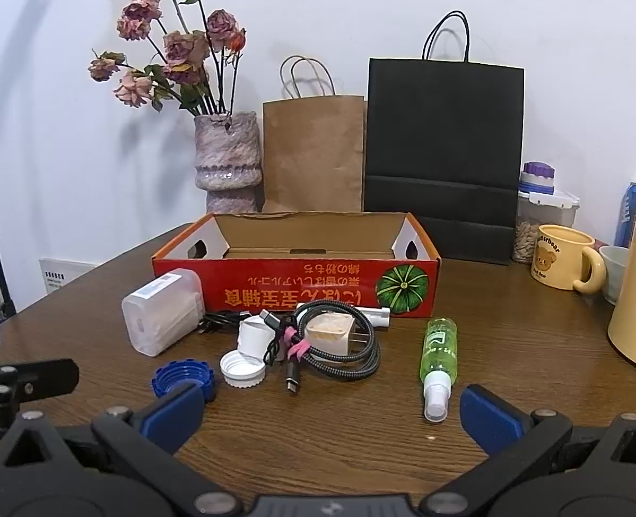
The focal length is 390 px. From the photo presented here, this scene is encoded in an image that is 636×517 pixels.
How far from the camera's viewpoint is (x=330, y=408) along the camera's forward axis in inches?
11.79

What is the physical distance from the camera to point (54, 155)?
1.024m

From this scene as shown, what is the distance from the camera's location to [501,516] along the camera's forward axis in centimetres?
4.6

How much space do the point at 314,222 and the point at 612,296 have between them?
1.576ft

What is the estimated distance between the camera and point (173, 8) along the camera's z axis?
2.487 feet

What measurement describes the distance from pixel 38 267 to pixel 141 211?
2.173 ft

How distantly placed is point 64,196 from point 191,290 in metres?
0.972

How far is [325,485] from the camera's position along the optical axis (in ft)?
0.737

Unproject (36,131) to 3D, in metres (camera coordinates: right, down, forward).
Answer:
(-0.936, -0.444, 1.021)

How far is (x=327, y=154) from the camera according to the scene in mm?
701

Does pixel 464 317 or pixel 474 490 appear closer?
pixel 474 490

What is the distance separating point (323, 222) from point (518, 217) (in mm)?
326

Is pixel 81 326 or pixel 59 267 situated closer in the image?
pixel 81 326

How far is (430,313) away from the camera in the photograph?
17.23 inches

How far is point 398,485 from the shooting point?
0.729 ft

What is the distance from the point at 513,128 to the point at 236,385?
535 millimetres

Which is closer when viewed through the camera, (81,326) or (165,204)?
(81,326)

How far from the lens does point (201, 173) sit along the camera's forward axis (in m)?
0.729

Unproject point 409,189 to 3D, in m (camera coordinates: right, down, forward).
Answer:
(0.148, -0.114, 0.629)

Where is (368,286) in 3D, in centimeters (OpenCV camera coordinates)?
(5.5, 3.1, 42.9)

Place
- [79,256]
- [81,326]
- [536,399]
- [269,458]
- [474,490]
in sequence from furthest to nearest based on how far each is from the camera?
[79,256] → [81,326] → [536,399] → [269,458] → [474,490]

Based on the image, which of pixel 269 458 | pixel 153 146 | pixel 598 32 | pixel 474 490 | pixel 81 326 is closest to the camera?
pixel 474 490

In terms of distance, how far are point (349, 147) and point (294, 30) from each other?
11.25 inches
